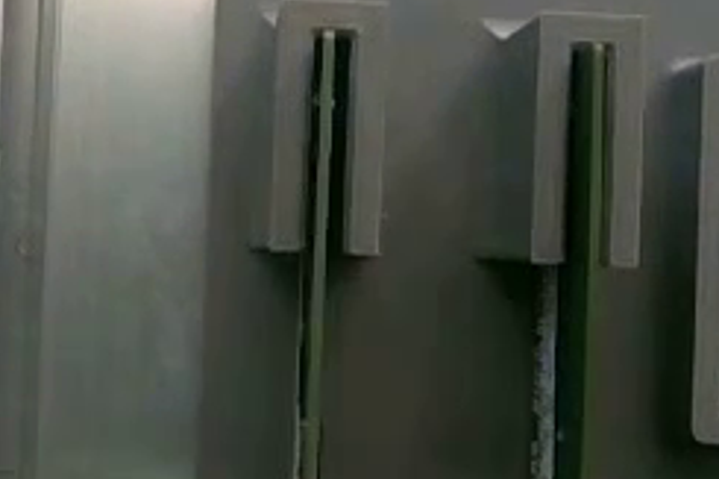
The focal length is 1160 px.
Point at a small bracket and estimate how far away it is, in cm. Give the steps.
Position in the image: (538, 51)
Edges: (561, 260), (573, 16)
Apparent span = √((573 - 561)² + (260 - 16)²) = 244 px
Physical span ≈ 3.4 cm
Depth = focal length · physical span / apparent span = 1160 · 3.4 / 244 = 16.2 cm
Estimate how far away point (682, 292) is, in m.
0.182
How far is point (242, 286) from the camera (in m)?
0.184
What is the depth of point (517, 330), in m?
0.182
